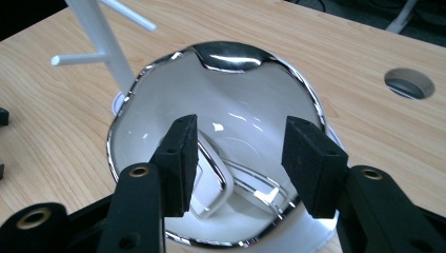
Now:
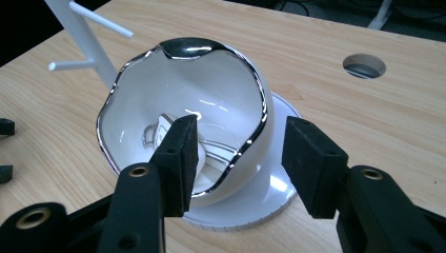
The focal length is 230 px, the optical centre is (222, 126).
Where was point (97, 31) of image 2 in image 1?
[108, 13]
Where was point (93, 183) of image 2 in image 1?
[94, 194]
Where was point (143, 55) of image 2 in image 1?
[169, 56]
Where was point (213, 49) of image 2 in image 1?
[262, 61]
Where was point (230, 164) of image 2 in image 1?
[280, 218]
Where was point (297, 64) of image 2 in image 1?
[331, 74]
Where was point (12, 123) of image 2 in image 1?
[6, 113]
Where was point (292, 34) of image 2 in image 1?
[327, 37]
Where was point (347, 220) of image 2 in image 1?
on the gripper
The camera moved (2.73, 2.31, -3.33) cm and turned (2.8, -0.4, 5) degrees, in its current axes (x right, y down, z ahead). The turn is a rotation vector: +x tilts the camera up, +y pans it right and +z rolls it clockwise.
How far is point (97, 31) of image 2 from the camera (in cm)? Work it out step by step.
Same point in image 1: (108, 13)
Lens distortion: small
With the camera's turn undone = (108, 13) rotated by (-2.8, 0.4, -5) degrees = (104, 37)
Parallax in x = 104 − 97 = 7 px, too small to triangulate
Depth ≈ 44.9 cm
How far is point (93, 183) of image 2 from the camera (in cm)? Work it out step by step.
Same point in image 1: (94, 194)
Lens distortion: small
With the camera's turn undone = (94, 194) rotated by (-2.8, 0.4, -5) degrees = (101, 217)
Parallax in y = 217 − 183 = 34 px
Pixels from centre = 217 − 126 = 91 px
Depth = (focal length × move down − pixels from centre × move ahead) / parallax = (230 × 2.31 − 91 × (-3.33)) / 34 = (531.3 − (-303.03)) / 34 = 834.33 / 34 = 24.5 cm
